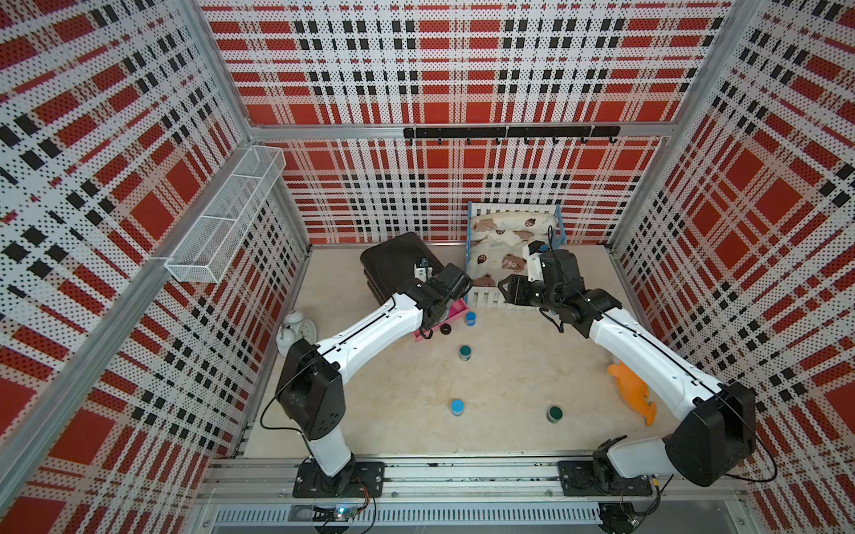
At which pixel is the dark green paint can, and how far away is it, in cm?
(554, 415), 81.6 cm
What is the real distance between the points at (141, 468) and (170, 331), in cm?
25.1
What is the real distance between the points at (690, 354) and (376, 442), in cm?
87.3
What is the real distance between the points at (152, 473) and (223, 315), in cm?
34.5
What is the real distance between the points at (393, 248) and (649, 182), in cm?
82.6
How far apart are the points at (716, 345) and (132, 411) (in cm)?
125.6
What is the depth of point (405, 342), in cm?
98.0
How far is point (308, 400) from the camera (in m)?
0.451
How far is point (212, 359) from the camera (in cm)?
78.9
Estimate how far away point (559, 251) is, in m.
0.646
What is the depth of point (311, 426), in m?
0.451
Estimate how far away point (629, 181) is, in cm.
106.6
